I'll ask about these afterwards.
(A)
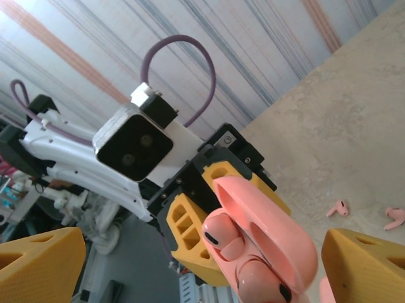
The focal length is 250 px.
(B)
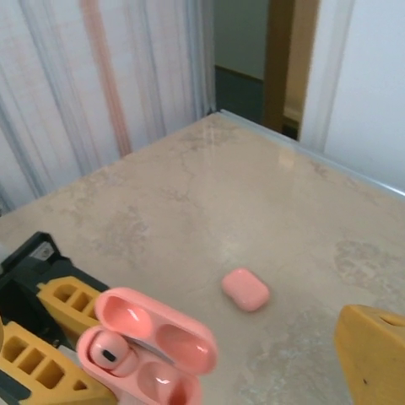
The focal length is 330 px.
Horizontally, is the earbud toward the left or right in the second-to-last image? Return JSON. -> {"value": "right"}
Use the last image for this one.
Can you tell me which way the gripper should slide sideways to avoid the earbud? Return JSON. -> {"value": "right"}
